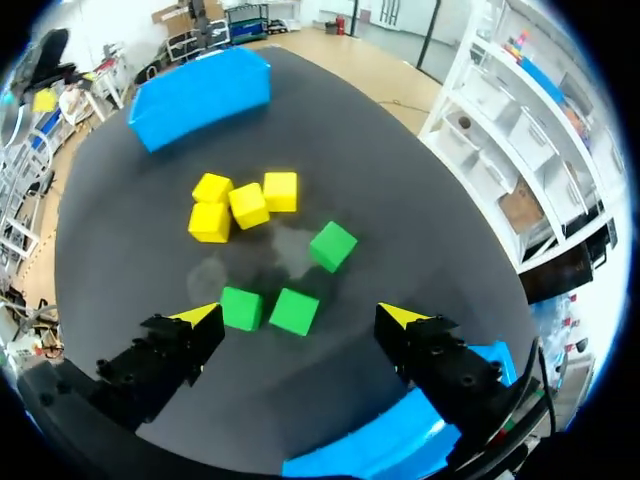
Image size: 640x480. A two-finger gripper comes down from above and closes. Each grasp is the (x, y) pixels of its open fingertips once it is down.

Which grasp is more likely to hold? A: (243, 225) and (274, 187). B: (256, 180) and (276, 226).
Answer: B

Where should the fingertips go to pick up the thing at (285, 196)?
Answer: [[258, 180], [276, 224]]

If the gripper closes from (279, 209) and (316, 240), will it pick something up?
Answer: No

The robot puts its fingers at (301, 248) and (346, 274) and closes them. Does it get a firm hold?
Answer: Yes

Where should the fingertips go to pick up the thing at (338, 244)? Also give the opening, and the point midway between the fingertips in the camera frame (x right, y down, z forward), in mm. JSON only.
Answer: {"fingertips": [[309, 233], [353, 268]], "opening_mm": 52, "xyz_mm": [21, 16, 193]}

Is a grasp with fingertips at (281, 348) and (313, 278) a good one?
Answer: Yes

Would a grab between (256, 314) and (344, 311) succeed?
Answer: No

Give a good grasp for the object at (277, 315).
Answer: [[279, 286], [307, 341]]

